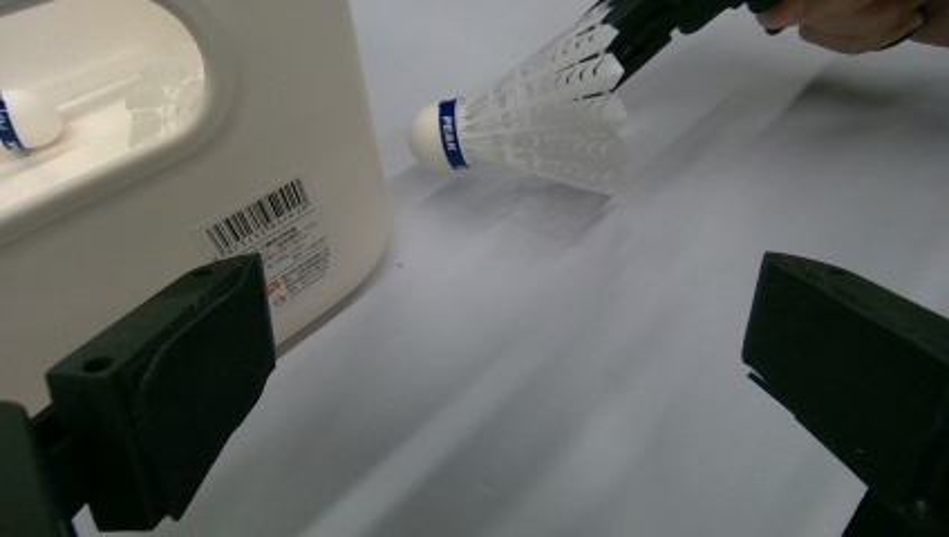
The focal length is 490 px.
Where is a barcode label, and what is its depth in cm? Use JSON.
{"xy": [258, 218], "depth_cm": 11.4}
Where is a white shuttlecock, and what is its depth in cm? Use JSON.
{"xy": [30, 119], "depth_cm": 21.8}
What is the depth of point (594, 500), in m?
0.127
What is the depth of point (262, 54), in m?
0.095
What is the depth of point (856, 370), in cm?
6.7
